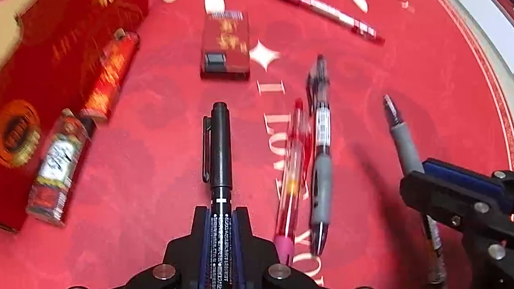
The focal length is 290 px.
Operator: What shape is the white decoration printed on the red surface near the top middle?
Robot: It is a four-pointed star.
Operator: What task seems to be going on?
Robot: Picking up pens
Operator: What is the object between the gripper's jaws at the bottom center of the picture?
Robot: A black pen or marker
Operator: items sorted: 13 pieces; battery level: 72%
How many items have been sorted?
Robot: 13 pieces have been sorted.
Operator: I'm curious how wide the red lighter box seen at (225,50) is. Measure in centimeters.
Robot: 3.5
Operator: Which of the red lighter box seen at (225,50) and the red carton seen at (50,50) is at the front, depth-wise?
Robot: red carton
